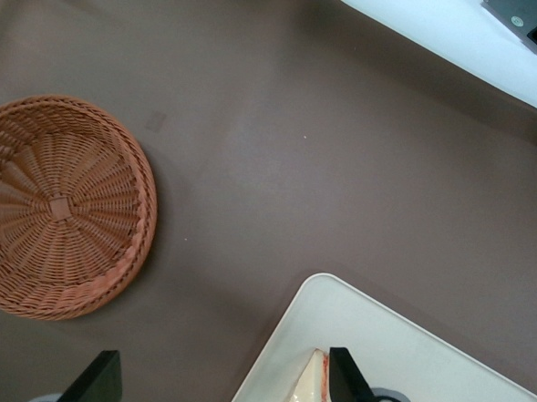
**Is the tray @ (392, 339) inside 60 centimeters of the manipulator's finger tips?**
yes

